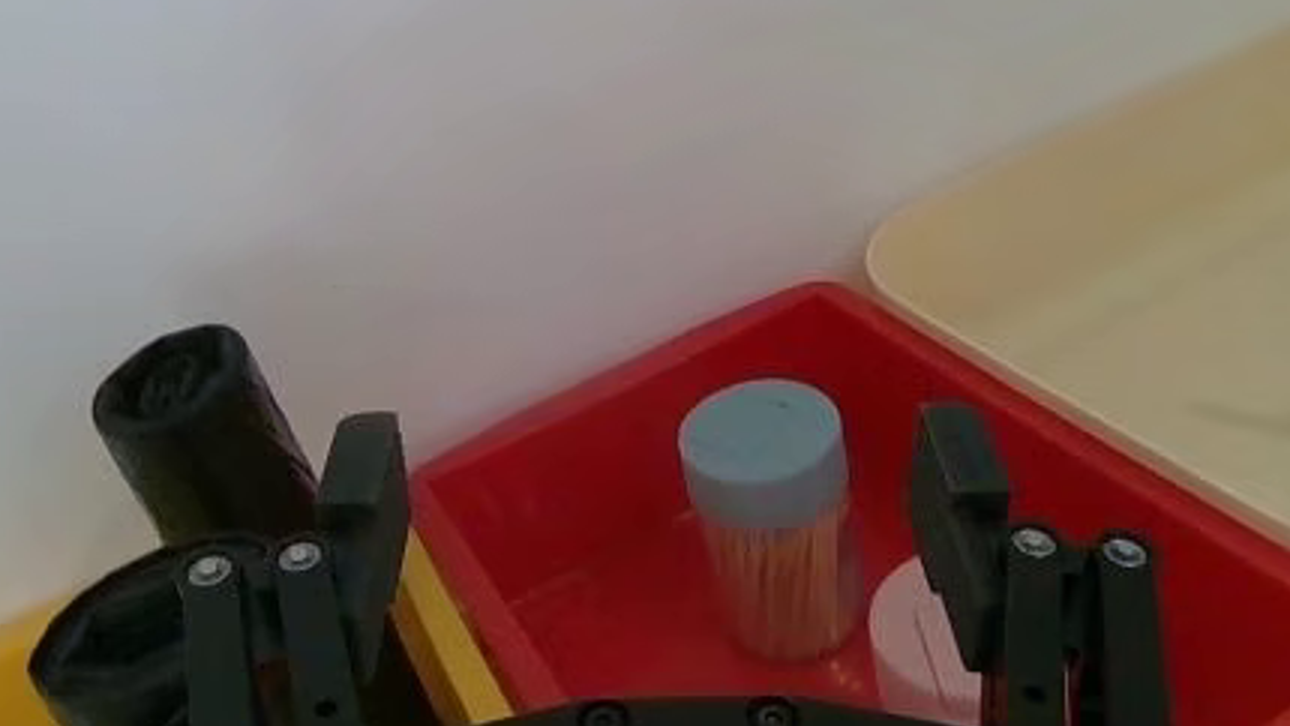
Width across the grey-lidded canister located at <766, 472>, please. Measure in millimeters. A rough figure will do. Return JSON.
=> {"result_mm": 46}
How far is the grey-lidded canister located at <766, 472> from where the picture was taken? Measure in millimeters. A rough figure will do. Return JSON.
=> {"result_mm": 353}
